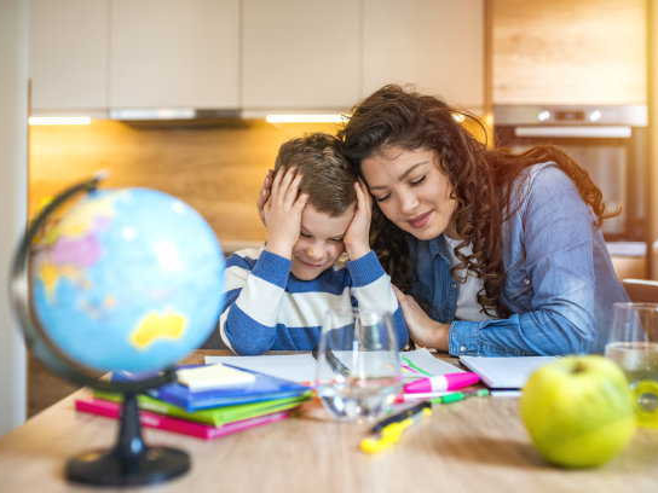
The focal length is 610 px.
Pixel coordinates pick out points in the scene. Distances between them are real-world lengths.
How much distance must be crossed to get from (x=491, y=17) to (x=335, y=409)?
260 centimetres

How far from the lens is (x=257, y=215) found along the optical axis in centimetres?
343

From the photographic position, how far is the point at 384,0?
3023 millimetres

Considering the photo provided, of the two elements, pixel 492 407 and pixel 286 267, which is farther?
pixel 286 267

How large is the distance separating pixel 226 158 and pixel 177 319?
2.99 meters

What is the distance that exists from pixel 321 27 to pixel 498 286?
2.06 m

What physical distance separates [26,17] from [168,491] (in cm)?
95

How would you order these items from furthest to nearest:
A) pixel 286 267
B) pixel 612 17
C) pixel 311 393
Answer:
pixel 612 17 > pixel 286 267 > pixel 311 393

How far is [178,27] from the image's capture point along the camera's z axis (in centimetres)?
310

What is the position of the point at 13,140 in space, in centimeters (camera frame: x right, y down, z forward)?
(-56, -19, 109)

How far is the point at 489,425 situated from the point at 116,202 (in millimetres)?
461

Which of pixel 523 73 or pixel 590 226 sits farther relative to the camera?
pixel 523 73

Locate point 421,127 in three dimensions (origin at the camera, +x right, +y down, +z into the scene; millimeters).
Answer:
(210, -271, 1387)

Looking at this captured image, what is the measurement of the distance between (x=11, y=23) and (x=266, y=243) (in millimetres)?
625

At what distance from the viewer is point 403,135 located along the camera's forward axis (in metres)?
1.36

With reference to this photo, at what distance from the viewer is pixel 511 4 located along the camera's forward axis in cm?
281

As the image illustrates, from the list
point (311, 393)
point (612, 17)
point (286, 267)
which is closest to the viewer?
point (311, 393)

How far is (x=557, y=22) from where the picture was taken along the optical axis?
2.83m

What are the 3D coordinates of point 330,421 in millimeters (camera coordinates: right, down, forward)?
(2, 198, 691)

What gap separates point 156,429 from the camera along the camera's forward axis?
660 millimetres

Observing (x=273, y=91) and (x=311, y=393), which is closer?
(x=311, y=393)

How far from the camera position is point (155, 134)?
3463 millimetres

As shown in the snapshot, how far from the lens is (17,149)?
1.09m
